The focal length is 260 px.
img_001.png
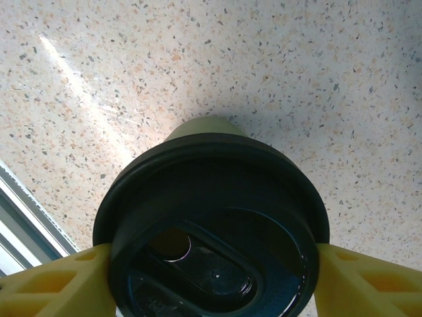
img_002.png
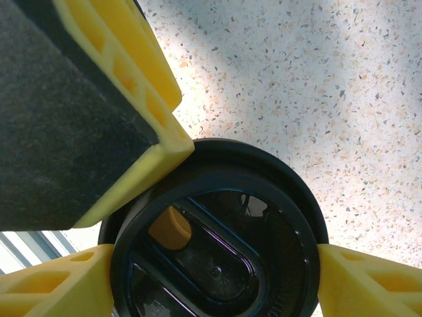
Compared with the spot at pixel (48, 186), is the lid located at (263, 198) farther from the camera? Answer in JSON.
{"value": true}
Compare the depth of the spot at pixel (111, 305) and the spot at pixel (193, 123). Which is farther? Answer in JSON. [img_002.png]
{"value": "spot at pixel (193, 123)"}
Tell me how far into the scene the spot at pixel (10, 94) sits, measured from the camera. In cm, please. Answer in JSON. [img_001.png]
{"value_cm": 18.6}
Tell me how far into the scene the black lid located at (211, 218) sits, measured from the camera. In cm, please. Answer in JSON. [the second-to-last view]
{"value_cm": 8.0}
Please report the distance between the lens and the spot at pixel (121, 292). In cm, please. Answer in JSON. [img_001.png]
{"value_cm": 8.2}
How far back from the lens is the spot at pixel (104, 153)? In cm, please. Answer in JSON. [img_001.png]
{"value_cm": 20.3}
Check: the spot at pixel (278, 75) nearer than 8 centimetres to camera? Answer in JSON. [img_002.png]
{"value": false}
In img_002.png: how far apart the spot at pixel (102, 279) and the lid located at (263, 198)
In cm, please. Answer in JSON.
{"value_cm": 5.6}
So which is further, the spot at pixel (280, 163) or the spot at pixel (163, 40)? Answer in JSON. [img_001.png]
{"value": "spot at pixel (163, 40)"}
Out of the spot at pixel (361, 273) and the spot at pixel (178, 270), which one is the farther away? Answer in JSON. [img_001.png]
{"value": "spot at pixel (178, 270)"}
